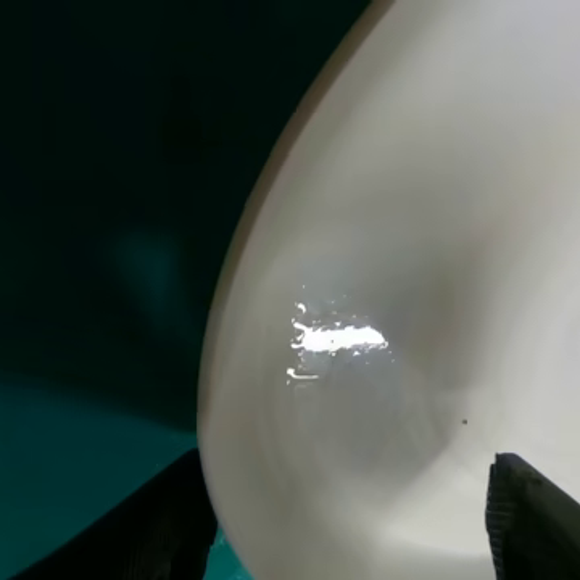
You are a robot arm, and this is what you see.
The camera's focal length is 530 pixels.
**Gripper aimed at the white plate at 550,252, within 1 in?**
nope

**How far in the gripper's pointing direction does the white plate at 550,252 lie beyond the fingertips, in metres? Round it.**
Around 0.02 m forward.

